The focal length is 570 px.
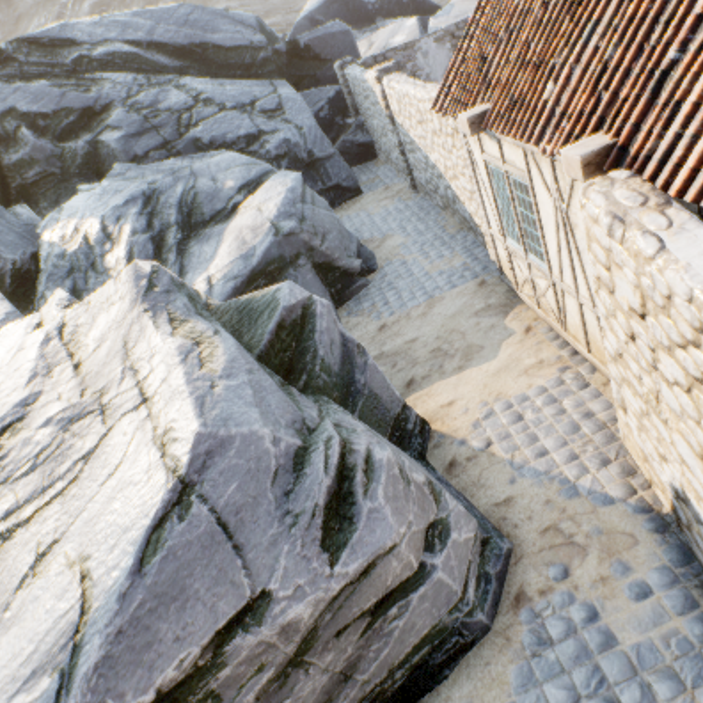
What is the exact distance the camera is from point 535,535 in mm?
5628

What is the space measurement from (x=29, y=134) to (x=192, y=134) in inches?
170

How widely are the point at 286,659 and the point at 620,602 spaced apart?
2.99 metres

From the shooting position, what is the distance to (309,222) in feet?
37.6

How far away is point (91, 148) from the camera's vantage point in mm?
16445

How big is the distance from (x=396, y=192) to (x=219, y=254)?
23.6 feet

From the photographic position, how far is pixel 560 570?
5209mm

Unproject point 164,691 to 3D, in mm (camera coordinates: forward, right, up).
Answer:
(3247, -1024, -1894)

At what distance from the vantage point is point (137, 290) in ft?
18.5

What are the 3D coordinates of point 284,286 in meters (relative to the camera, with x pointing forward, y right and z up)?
(6.55, -0.72, 0.73)

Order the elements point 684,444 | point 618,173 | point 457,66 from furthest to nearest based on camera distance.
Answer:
point 457,66 > point 618,173 > point 684,444

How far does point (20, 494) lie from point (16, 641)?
120cm

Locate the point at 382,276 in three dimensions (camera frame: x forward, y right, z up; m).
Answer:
(12.19, 0.71, 1.61)

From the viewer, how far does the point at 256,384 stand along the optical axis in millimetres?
4513

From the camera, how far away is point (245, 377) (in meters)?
4.53

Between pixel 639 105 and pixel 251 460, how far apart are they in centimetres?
428

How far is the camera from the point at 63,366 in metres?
5.41

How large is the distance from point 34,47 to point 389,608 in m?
21.3

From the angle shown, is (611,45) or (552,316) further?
(552,316)

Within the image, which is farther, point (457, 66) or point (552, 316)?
point (457, 66)

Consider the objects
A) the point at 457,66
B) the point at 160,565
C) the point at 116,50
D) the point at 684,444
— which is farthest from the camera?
the point at 116,50

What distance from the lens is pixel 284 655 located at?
362 cm

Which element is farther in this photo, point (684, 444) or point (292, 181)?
point (292, 181)
